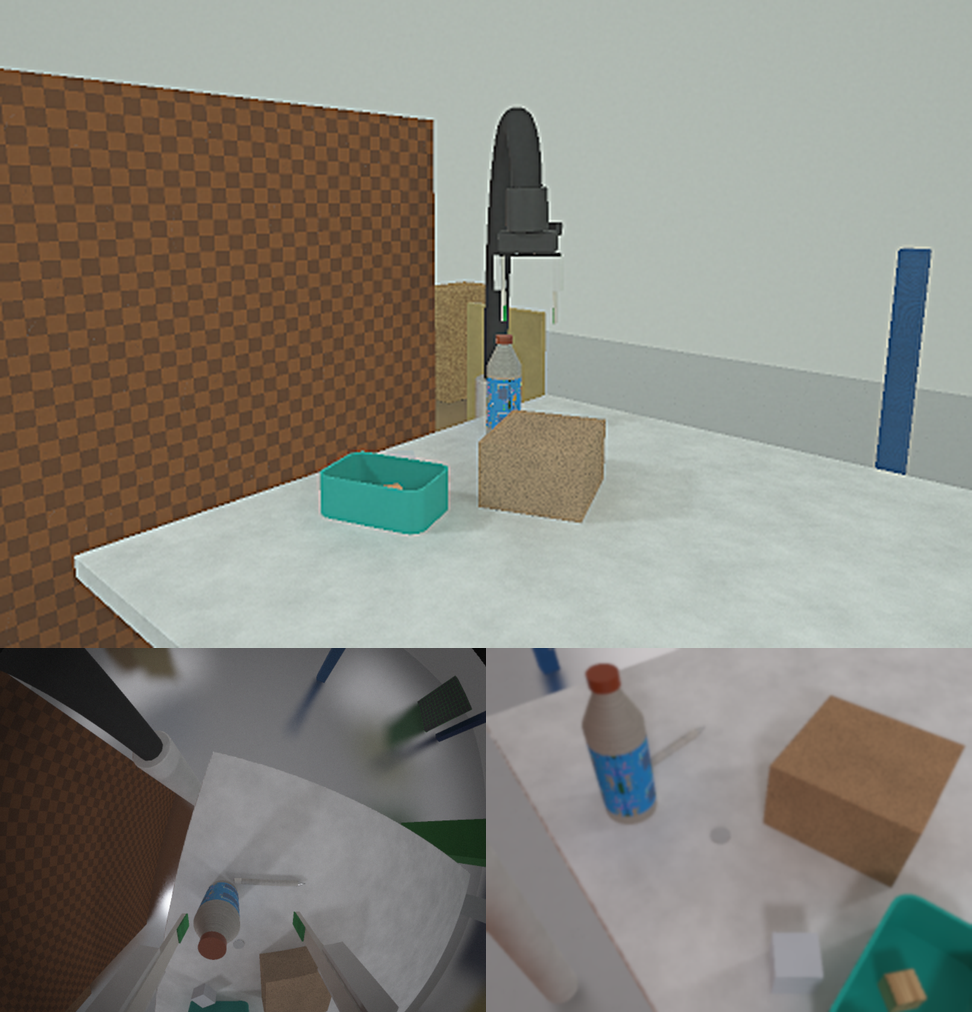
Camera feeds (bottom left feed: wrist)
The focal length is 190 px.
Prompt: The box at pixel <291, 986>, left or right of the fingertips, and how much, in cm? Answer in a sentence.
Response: The left-right offset of the box at pixel <291, 986> with respect to the end effector is 9.6 cm to the right.

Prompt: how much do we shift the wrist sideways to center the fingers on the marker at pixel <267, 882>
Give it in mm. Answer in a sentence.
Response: To line the gripper up with the marker at pixel <267, 882>, it needs to move 51 mm to the right.

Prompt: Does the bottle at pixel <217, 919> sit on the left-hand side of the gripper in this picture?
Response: Yes

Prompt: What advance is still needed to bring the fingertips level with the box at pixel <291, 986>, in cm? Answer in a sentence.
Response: Ignoring sideways offset, the box at pixel <291, 986> is ahead of the fingertips along the tool axis by 10.0 cm.

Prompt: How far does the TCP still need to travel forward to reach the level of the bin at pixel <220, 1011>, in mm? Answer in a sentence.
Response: Depth-wise, along the approach, the bin at pixel <220, 1011> lies in front of the fingers by 148 mm.

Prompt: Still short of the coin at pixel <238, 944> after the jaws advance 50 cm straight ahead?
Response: No

